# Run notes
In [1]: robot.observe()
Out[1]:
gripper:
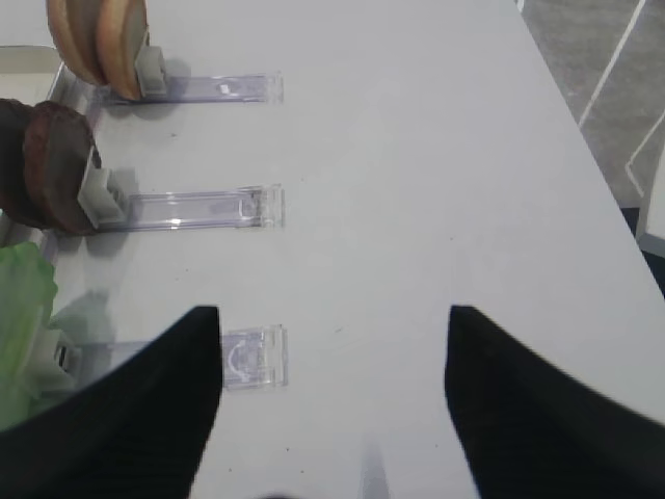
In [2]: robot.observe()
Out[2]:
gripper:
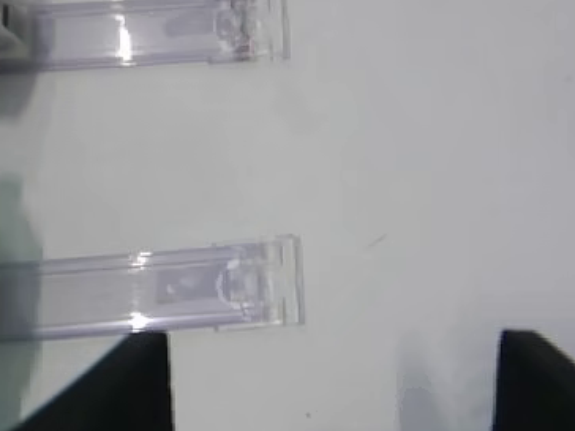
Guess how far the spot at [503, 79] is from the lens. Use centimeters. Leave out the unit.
35

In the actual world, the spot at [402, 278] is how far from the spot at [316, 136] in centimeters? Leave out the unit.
8

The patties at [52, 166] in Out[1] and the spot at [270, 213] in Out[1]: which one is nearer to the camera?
patties at [52, 166] in Out[1]

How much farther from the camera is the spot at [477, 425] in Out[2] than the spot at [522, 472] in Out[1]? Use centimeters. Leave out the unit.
23

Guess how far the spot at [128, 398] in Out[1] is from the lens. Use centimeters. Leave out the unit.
8

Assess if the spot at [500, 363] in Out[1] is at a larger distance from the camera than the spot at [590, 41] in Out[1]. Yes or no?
no

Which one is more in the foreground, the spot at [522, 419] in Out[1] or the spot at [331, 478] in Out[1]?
spot at [522, 419] in Out[1]

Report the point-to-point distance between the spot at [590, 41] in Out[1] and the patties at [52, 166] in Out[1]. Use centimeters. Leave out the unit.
142

